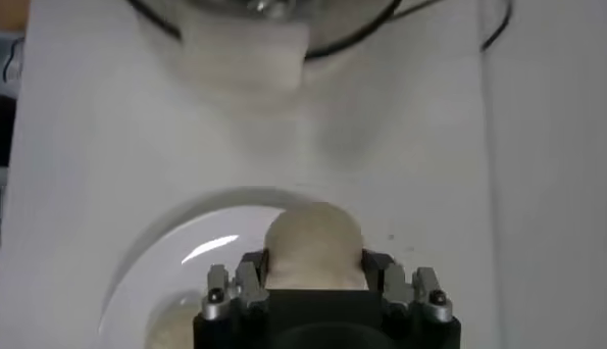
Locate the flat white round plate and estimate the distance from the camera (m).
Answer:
[164, 258], 0.388 m

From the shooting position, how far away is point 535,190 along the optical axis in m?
0.391

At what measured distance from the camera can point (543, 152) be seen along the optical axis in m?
0.383

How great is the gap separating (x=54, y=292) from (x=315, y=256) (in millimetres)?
348

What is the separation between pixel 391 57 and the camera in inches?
20.06

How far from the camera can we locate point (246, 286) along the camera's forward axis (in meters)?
0.159

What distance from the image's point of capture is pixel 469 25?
0.540 metres

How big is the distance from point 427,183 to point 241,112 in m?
0.286

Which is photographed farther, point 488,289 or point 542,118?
point 488,289

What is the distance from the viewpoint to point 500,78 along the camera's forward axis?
0.452m

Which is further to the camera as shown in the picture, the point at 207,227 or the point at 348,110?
the point at 348,110

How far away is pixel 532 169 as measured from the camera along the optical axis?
39.6 centimetres

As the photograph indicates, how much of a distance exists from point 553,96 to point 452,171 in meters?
0.162

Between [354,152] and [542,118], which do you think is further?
[354,152]

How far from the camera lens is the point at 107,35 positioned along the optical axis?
43.5cm

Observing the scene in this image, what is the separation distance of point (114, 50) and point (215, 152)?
0.188m

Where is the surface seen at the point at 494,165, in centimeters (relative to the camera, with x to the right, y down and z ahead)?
(25.8, -1.2, 45.4)

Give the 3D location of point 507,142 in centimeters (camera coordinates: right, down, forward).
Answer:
(26.4, -4.2, 43.5)
